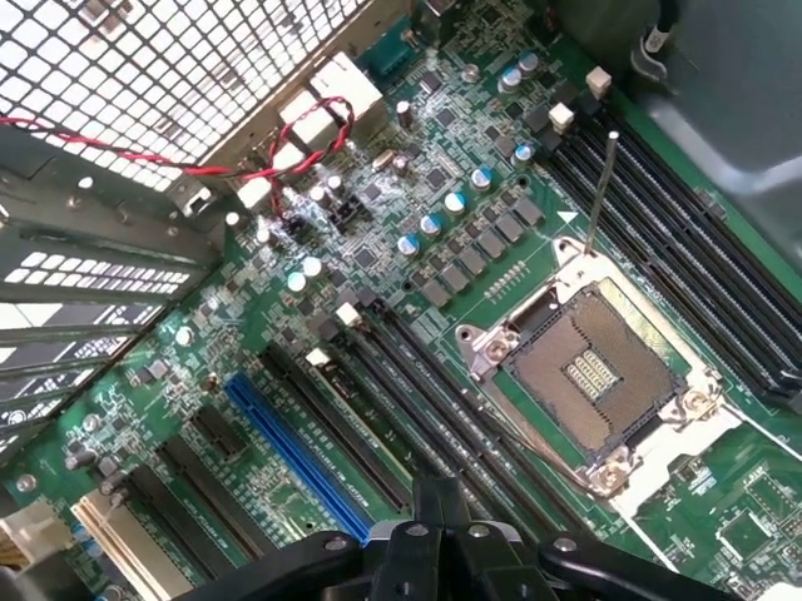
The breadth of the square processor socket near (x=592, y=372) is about 2.3 in.
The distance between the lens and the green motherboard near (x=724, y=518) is 8.0 in.
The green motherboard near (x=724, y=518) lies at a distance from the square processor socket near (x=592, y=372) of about 3.2 in.
